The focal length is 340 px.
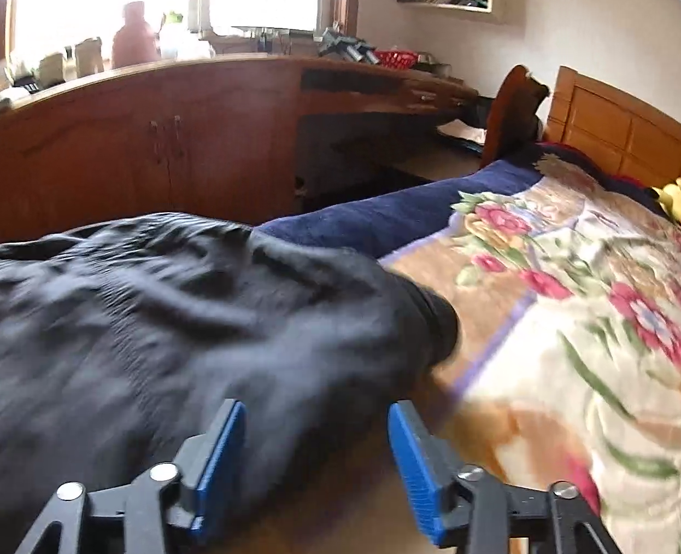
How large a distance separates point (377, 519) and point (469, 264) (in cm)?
25.0

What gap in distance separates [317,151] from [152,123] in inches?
24.32

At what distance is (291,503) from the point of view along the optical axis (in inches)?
4.90

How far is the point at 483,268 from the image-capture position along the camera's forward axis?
310 mm

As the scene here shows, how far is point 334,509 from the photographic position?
12.4 centimetres

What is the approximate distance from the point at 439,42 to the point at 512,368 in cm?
198.7

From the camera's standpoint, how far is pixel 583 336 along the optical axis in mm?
240

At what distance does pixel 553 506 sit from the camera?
5.1 cm

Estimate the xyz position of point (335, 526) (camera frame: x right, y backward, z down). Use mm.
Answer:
(0, -118, 106)

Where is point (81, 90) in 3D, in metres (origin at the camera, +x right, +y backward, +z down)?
(-0.522, -0.476, -0.420)

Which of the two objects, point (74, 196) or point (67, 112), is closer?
point (67, 112)

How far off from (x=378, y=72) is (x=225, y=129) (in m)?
0.624

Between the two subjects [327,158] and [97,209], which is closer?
[97,209]

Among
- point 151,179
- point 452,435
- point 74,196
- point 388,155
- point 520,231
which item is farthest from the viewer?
point 388,155

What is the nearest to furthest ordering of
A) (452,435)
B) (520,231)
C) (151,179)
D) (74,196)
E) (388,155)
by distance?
1. (452,435)
2. (520,231)
3. (74,196)
4. (151,179)
5. (388,155)

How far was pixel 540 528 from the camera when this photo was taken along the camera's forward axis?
0.051 metres

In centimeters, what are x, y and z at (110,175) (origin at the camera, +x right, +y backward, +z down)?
(-50.9, -61.6, -25.0)

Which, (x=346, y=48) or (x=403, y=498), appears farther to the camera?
(x=346, y=48)

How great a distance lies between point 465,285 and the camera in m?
0.283

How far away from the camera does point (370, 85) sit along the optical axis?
1087 millimetres

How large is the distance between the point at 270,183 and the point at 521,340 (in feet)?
2.881

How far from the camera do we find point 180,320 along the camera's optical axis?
0.132 metres

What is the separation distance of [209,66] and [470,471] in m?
0.892
